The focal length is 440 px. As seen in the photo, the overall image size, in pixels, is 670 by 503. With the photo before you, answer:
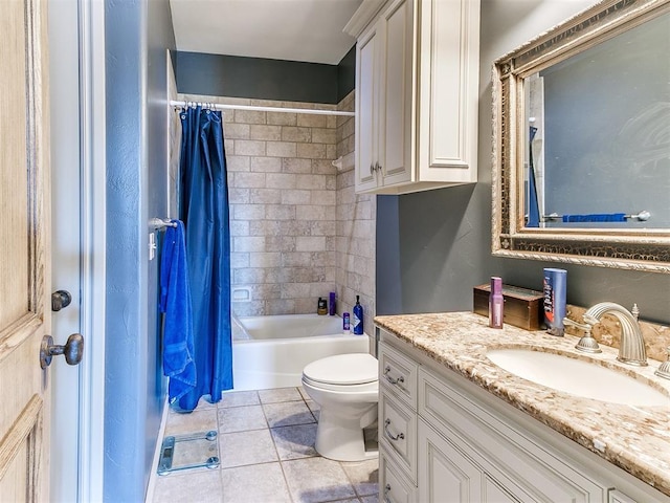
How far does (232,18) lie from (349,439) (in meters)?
2.75

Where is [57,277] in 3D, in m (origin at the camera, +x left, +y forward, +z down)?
(0.86, 1.34, 0.08)

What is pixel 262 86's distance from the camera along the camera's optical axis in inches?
145

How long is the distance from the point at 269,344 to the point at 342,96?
211 cm

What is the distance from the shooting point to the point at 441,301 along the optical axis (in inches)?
80.0

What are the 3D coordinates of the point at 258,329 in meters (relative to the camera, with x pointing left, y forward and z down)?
(0.64, 3.62, 0.65)

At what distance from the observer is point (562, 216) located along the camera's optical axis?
140 centimetres

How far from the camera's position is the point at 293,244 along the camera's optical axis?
378 centimetres

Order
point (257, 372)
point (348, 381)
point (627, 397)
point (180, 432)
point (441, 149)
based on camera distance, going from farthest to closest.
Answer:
point (257, 372), point (180, 432), point (348, 381), point (441, 149), point (627, 397)

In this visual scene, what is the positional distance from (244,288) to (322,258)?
2.38 ft

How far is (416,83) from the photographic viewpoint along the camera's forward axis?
5.50 ft

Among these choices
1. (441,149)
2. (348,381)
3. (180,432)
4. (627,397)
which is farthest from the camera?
(180,432)

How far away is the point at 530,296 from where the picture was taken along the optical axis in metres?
1.43

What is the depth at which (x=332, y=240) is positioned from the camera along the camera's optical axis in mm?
3863

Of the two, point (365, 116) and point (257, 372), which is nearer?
point (365, 116)

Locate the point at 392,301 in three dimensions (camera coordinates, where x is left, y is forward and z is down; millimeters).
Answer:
(-339, 2588, 296)

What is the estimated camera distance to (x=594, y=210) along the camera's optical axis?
4.24 feet

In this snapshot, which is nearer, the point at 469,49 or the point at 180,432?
the point at 469,49

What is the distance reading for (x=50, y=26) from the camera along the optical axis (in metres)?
1.26

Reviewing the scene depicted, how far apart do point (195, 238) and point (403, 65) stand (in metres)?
1.80

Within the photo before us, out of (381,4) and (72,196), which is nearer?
(72,196)

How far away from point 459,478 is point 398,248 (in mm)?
1512

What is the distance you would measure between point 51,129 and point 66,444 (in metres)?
0.98
